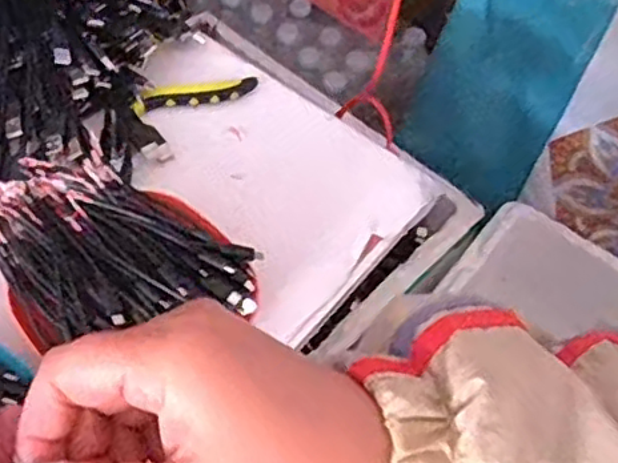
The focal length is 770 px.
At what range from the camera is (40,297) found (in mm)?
454

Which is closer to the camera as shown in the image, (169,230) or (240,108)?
(169,230)

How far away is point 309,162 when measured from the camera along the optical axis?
1.957 ft

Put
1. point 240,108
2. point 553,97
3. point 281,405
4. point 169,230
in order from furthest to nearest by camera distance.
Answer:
1. point 553,97
2. point 240,108
3. point 169,230
4. point 281,405

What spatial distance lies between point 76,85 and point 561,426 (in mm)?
425

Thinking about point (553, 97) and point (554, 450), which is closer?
point (554, 450)

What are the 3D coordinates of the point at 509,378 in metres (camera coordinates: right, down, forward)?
(0.065, 0.048, 0.267)

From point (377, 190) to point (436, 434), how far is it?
0.347 meters

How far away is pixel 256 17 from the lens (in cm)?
114.6

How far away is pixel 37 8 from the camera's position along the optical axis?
1.940 ft

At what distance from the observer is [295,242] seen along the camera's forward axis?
0.554m

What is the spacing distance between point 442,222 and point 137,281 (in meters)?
0.598

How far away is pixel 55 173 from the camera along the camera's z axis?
19.42 inches

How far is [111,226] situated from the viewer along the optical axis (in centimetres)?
47.6

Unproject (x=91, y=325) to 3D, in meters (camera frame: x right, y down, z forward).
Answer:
(-0.127, 0.055, 0.445)

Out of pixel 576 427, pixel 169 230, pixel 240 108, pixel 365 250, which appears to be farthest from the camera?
pixel 240 108

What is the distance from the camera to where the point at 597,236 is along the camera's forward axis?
96.6cm

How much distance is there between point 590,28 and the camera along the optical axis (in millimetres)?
795

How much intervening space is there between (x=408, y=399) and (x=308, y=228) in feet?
1.032

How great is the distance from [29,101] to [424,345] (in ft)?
1.288

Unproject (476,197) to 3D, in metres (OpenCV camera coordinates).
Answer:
(0.217, -0.046, 1.035)

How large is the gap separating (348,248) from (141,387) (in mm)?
332

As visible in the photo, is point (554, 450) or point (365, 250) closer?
point (554, 450)
